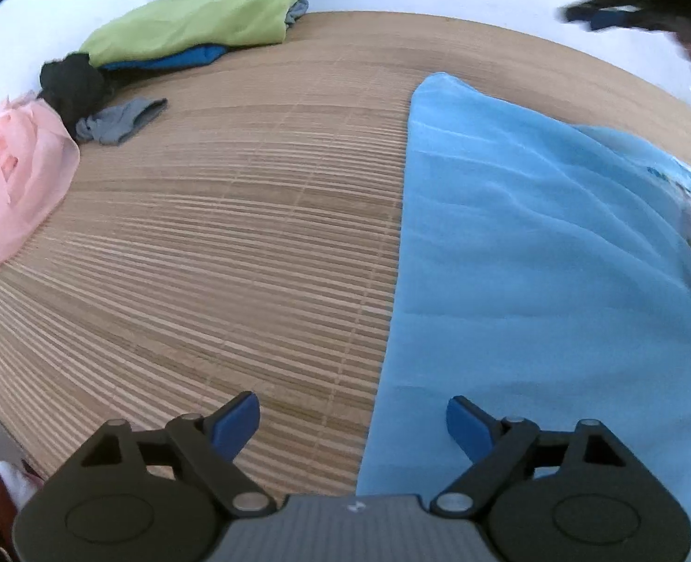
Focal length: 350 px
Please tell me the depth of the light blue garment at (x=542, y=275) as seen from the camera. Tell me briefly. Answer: 18.7 centimeters from the camera.
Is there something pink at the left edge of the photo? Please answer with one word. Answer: Yes
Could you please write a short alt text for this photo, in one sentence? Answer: A gripper faces a light blue cloth spread on a brown striped mat, with other fabrics lying nearby.
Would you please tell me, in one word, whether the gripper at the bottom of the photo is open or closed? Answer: Open
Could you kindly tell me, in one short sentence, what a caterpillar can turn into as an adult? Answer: A caterpillar turns into a butterfly or a moth.
